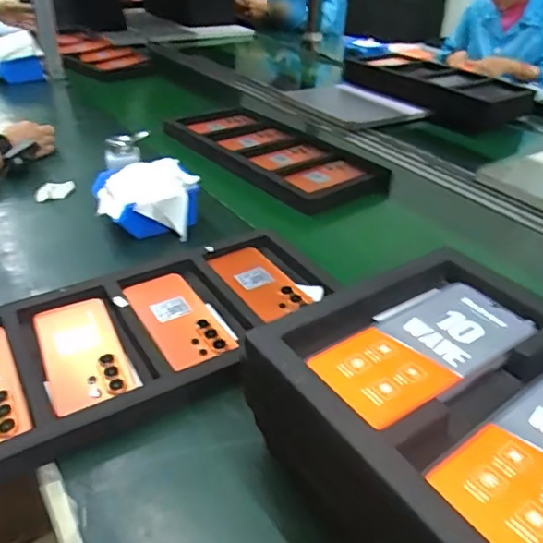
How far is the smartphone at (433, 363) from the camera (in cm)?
39.0
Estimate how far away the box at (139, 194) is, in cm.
82.0
